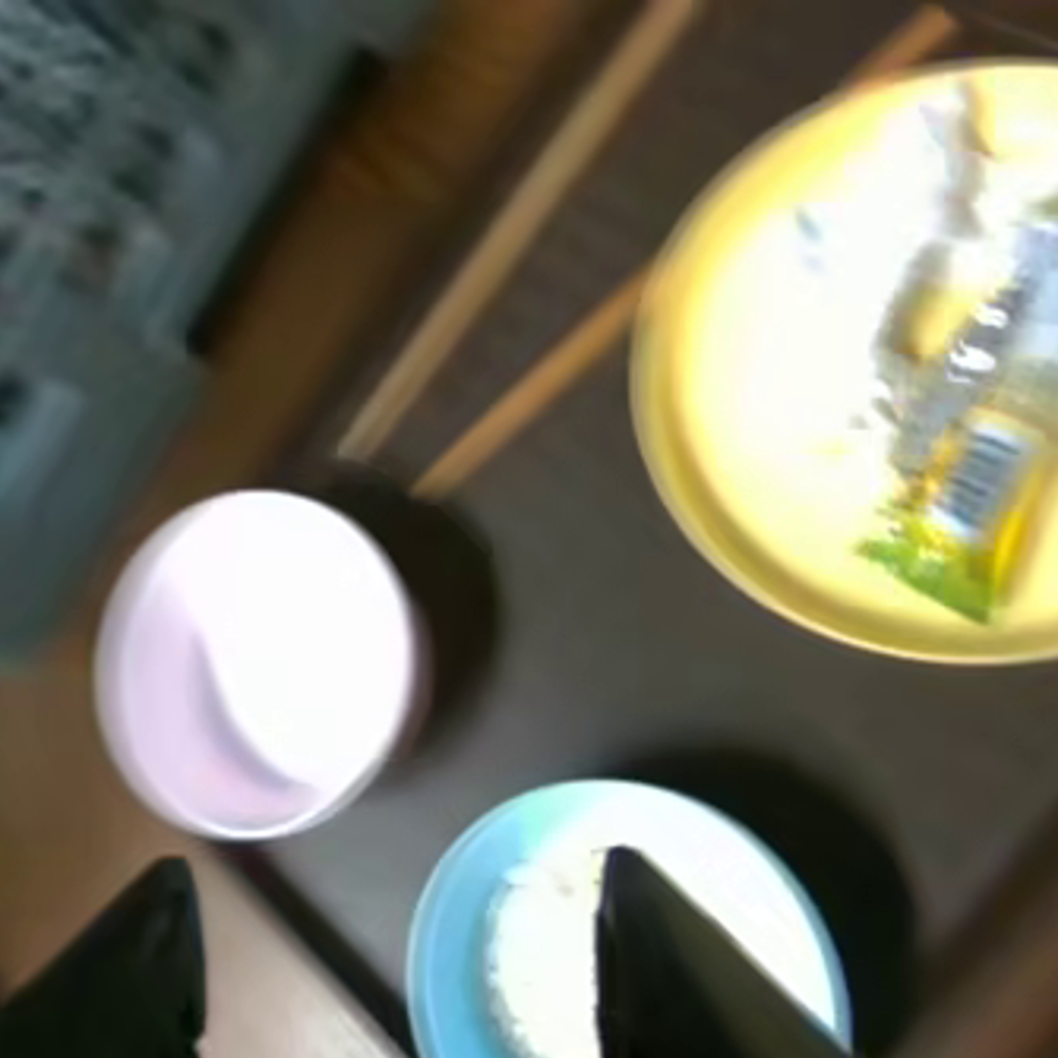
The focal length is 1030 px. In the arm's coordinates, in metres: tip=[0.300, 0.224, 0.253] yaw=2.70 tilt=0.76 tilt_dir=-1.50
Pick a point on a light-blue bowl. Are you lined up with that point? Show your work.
Light-blue bowl: pixel (456, 964)
Where the gripper would land, going straight down: (709, 837)
Error right in the picture ≈ -0.080 m
Error up in the picture ≈ -0.042 m
Picture right, in the arm's axes = (cos(yaw), sin(yaw)) = (cos(2.70), sin(2.70)) = (-0.904, 0.427)
Picture up, in the arm's axes = (-sin(yaw), cos(yaw)) = (-0.427, -0.904)
Move = error right × picture right + error up × picture up = -0.080 × (-0.904, 0.427) + (-0.042) × (-0.427, -0.904) = (0.090, 0.004) m
New position = tip + move = (0.300, 0.224) + (0.090, 0.004) = (0.390, 0.228) m
Distance to move = √(0.090² + 0.004²) = 0.090 m
Lined up (within 0.02 m)? 0.090 ≥ 0.02, so no
